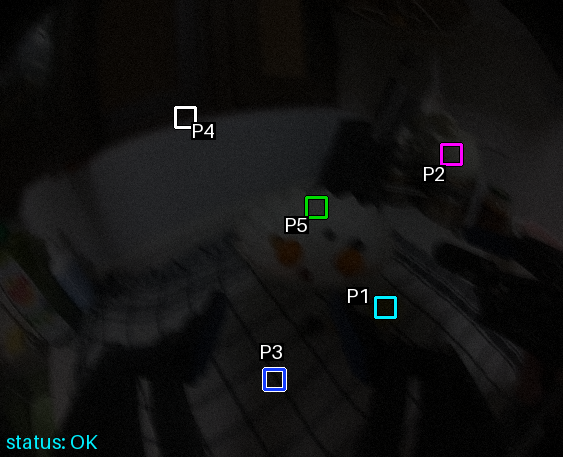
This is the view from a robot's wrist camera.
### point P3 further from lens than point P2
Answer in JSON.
{"answer": false}

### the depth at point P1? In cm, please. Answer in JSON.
{"answer_cm": 25.4}

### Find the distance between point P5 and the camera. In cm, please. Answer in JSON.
{"answer_cm": 47.7}

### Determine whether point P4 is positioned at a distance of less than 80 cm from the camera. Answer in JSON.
{"answer": true}

